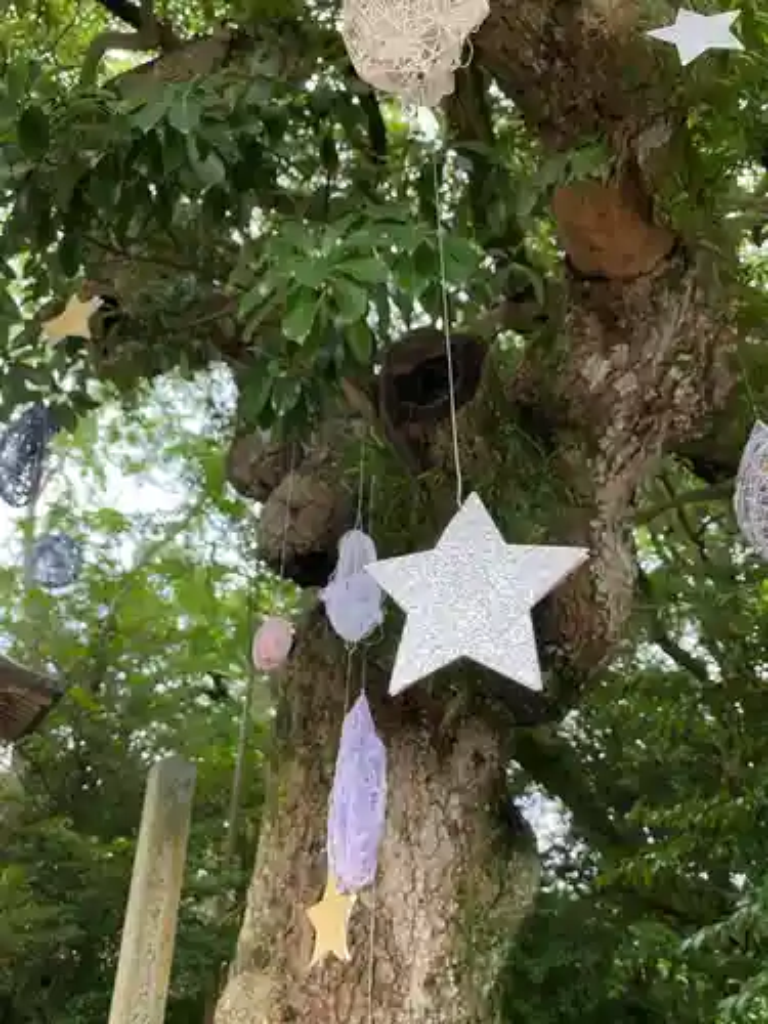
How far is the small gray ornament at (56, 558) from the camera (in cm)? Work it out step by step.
Endpoints: (56, 532), (56, 589)
Actual size ≈ 15.4 cm
Size in the image = 589 − 532 = 57 px
Focal length ≈ 1290 px
Depth = focal length × actual size / size in the image = 1290 × 15.4 / 57 = 348.5 cm
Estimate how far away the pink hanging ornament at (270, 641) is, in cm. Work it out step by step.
Endpoints: (269, 616), (269, 673)
Actual size ≈ 10.5 cm
Size in the image = 673 − 616 = 57 px
Depth = focal length × actual size / size in the image = 1290 × 10.5 / 57 = 237.6 cm
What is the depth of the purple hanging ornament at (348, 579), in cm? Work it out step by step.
Endpoints: (344, 534), (360, 642)
Actual size ≈ 18.8 cm
Size in the image = √((360 − 344)² + (642 − 534)²) = 109 px
Depth = focal length × actual size / size in the image = 1290 × 18.8 / 109 = 222.5 cm
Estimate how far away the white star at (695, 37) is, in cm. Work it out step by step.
Endpoints: (648, 37), (737, 12)
Actual size ≈ 10.9 cm
Size in the image = √((737 − 648)² + (37 − 12)²) = 92 px
Depth = focal length × actual size / size in the image = 1290 × 10.9 / 92 = 152.8 cm
